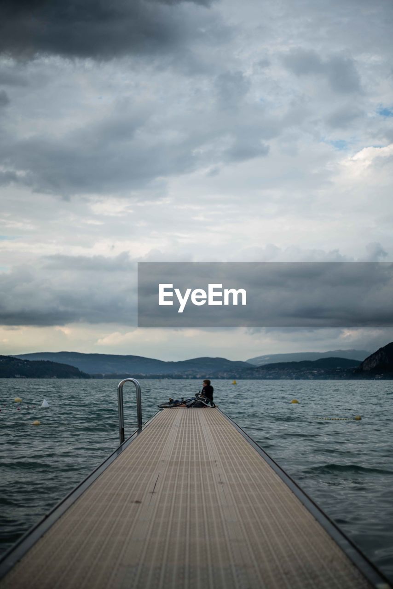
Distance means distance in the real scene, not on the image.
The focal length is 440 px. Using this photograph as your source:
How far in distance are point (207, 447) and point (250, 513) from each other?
4.31m

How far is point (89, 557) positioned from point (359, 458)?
1039 centimetres

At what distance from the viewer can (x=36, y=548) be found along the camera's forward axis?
4.00 m

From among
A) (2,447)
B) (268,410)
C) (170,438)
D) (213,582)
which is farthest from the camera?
(268,410)

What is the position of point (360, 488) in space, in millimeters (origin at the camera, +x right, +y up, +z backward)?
(3350, -3982, -9086)

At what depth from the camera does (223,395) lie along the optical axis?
56.8m

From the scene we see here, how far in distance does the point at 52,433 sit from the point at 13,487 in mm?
8671

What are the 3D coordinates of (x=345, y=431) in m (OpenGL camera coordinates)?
(6.33, -5.84, -18.86)

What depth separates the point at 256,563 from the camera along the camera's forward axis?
12.4 feet

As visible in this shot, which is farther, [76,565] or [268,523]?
[268,523]

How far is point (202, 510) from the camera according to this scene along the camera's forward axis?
5105mm

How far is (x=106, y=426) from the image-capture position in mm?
19109

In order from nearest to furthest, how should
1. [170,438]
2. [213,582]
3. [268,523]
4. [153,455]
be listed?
1. [213,582]
2. [268,523]
3. [153,455]
4. [170,438]

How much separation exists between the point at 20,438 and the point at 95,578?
14.0m

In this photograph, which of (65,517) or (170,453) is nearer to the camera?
(65,517)

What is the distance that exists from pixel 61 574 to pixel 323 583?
207 cm

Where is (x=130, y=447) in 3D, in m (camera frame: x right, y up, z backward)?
(-1.33, -3.11, -9.02)

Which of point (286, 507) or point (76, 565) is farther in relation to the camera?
point (286, 507)

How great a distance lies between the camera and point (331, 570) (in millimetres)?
3594

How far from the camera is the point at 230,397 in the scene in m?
49.3

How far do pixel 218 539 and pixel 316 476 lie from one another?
6498 mm

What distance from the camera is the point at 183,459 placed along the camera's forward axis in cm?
787

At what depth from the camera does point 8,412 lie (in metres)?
28.6
